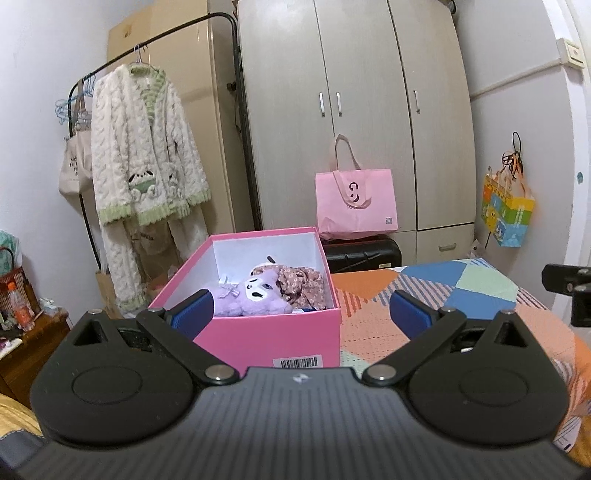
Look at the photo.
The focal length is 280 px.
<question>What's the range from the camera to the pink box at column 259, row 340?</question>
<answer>Roughly 250mm.</answer>
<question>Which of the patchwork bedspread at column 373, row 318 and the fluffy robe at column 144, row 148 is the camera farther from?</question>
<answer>The fluffy robe.</answer>
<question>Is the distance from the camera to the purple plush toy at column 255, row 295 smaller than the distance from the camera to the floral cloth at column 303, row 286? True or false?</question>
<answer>True.</answer>
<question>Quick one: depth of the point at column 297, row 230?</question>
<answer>Roughly 516mm.</answer>
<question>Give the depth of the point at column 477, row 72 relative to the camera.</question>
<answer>Roughly 962mm.</answer>
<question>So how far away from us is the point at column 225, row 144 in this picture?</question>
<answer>Roughly 1279mm.</answer>
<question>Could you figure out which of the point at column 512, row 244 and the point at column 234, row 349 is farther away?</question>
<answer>The point at column 512, row 244.</answer>
